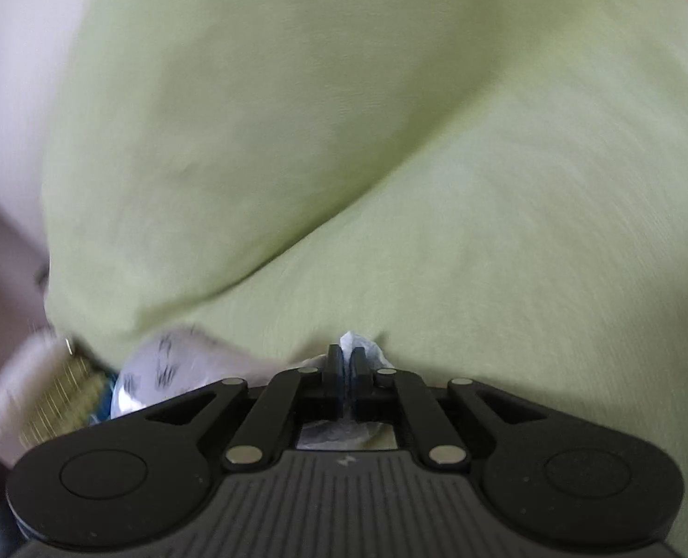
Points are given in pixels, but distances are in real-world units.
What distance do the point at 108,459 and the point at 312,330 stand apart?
188mm

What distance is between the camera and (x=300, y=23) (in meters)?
0.20

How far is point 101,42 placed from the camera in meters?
0.22

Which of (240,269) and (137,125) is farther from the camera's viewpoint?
(240,269)

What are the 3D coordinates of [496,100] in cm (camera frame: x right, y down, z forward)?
(11.4, -13.3, 21.5)

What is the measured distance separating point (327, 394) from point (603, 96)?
0.21 m

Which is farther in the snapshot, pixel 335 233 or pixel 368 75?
pixel 335 233

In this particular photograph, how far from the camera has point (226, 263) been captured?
0.42 m

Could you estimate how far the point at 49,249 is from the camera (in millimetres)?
619

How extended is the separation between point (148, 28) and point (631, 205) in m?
0.36

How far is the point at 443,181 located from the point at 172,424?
0.20 meters

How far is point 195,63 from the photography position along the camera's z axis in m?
0.23

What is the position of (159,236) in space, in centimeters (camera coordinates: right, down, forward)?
(-24.9, -5.6, 41.8)

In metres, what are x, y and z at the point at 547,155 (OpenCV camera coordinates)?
(0.107, -0.065, 0.151)

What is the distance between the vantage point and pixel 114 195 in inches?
15.03

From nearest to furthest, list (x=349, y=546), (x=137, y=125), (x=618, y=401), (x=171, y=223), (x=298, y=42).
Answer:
(x=349, y=546) < (x=618, y=401) < (x=298, y=42) < (x=137, y=125) < (x=171, y=223)

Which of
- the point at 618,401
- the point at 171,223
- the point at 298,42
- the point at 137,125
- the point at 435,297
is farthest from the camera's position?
the point at 171,223

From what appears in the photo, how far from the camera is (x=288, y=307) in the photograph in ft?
0.93

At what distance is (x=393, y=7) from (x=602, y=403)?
252mm

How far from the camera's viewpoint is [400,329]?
16.8 cm

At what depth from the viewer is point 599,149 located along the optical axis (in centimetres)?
12.4

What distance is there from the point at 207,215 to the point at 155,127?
117mm

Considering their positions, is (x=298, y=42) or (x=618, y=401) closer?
(x=618, y=401)
